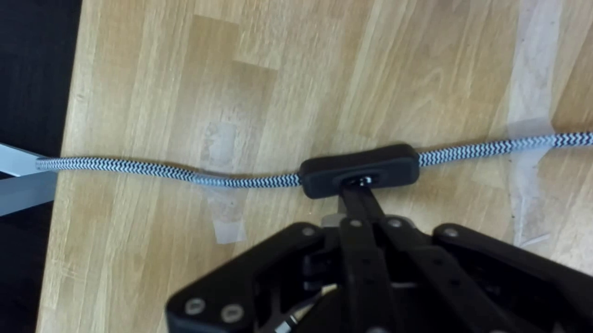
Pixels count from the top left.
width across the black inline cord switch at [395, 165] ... 0.017 m.
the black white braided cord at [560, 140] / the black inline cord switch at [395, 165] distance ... 0.078 m.
